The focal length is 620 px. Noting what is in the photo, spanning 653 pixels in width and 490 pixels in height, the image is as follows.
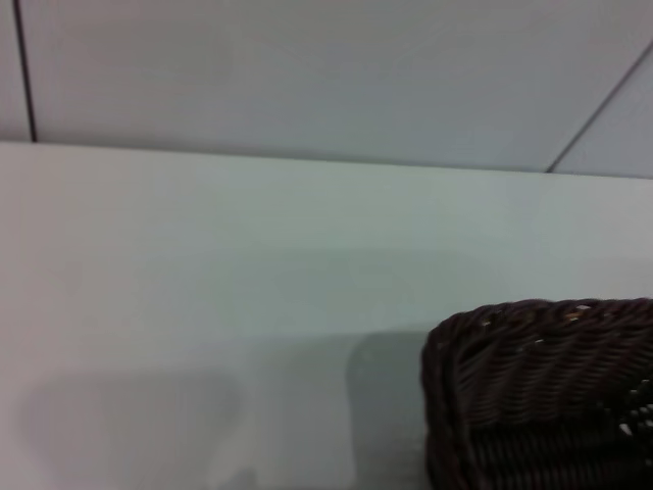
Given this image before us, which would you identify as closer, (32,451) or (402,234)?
(32,451)

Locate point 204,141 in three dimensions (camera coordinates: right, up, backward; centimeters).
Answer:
(-8.7, 8.1, -47.2)

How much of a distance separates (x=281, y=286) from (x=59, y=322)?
5.37 inches

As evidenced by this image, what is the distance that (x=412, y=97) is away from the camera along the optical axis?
1.531 feet

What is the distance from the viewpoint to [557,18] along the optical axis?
0.431 metres

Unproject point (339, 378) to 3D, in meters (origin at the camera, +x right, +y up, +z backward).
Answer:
(0.012, -0.081, -0.386)

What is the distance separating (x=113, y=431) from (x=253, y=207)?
18.1cm

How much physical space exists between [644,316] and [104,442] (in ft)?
0.988

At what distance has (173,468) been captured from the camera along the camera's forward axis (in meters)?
0.333

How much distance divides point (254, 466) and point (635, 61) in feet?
1.305

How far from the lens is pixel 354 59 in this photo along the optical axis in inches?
17.04

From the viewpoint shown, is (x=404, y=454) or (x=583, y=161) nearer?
(x=404, y=454)

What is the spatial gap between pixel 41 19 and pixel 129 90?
7.0 centimetres

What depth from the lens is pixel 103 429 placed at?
0.336 meters

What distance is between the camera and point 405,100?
1.537 feet

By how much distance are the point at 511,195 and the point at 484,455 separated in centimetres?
22.8

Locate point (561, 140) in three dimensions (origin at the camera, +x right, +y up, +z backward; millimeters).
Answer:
(202, 90, -524)

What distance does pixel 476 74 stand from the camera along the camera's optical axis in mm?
459

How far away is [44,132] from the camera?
0.448m

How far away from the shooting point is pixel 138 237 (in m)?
0.412
